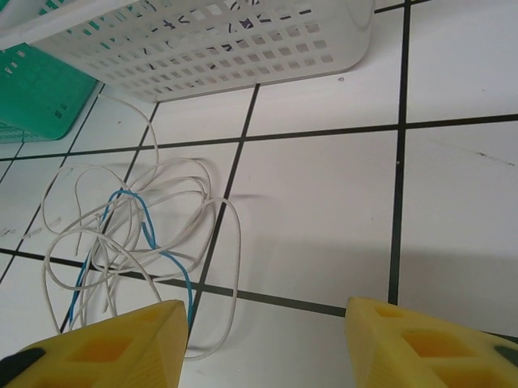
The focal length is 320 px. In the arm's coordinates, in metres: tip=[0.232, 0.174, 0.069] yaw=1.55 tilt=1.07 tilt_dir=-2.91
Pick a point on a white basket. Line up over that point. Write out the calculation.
White basket: pixel (163, 50)
Going straight down, the gripper lands at: (324, 340)
Gap right in the image ≈ -0.063 m
Gap up in the image ≈ 0.162 m
Image right, in the arm's axes = (cos(yaw), sin(yaw)) = (cos(1.55), sin(1.55)) = (0.021, 1.000)
Image up, in the arm's axes = (-sin(yaw), cos(yaw)) = (-1.000, 0.021)
Move = gap right × image right + gap up × image up = -0.063 × (0.021, 1.000) + 0.162 × (-1.000, 0.021) = (-0.163, -0.060) m
Goal = tip + move = (0.232, 0.174) + (-0.163, -0.060) = (0.069, 0.114) m
Distance to move = √((-0.163)² + (-0.060)²) = 0.174 m
Already lined up (within 0.02 m)? 0.174 ≥ 0.02, so no
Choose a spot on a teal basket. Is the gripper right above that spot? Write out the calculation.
Teal basket: pixel (44, 92)
Going straight down, the gripper lands at: (324, 340)
Gap right in the image ≈ -0.224 m
Gap up in the image ≈ 0.218 m
Image right, in the arm's axes = (cos(yaw), sin(yaw)) = (cos(1.55), sin(1.55)) = (0.021, 1.000)
Image up, in the arm's axes = (-sin(yaw), cos(yaw)) = (-1.000, 0.021)
Move = gap right × image right + gap up × image up = -0.224 × (0.021, 1.000) + 0.218 × (-1.000, 0.021) = (-0.223, -0.219) m
Goal = tip + move = (0.232, 0.174) + (-0.223, -0.219) = (0.009, -0.045) m
Distance to move = √((-0.223)² + (-0.219)²) = 0.313 m
Lined up (within 0.02 m)? 0.313 ≥ 0.02, so no
